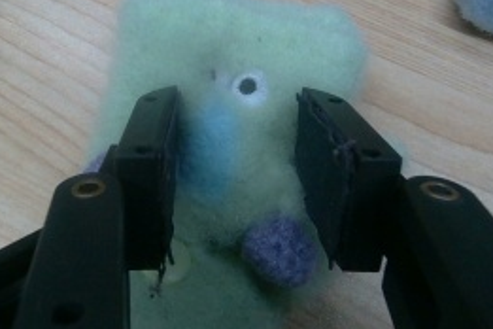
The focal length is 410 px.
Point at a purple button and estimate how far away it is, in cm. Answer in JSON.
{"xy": [280, 248], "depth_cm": 8.1}
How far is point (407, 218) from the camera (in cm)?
6.0
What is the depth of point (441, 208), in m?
0.06
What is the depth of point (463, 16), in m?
0.14
